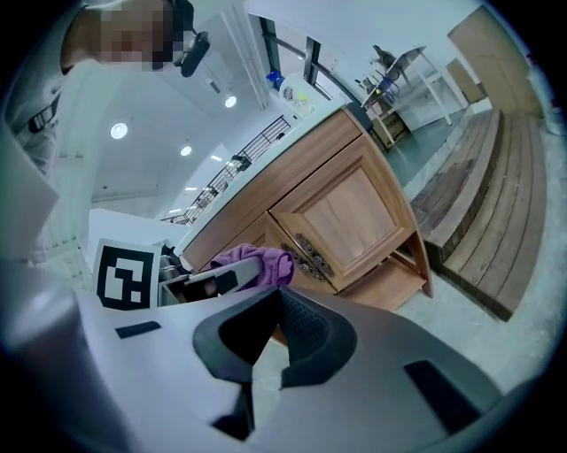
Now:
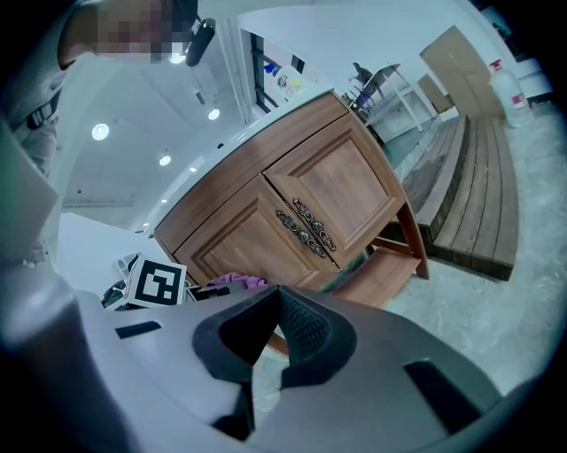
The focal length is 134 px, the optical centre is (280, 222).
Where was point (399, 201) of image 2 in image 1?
[406, 231]
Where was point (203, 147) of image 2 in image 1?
[223, 135]
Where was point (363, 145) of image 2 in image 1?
[374, 174]
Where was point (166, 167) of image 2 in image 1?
[188, 157]
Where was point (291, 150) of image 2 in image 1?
[296, 187]
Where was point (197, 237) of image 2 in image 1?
hidden
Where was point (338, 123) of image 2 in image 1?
[349, 150]
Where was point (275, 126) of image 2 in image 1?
[279, 161]
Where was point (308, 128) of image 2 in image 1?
[314, 160]
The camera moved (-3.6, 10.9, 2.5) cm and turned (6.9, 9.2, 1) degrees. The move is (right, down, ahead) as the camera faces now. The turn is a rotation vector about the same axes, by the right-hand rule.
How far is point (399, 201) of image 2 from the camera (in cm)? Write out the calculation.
Match in image 1: (406, 231)
Lens distortion: too large to triangulate
Depth by eye ≈ 28.7 cm
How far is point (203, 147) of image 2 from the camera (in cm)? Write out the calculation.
Match in image 1: (223, 135)
Lens distortion: too large to triangulate
Depth by eye ≈ 504.2 cm
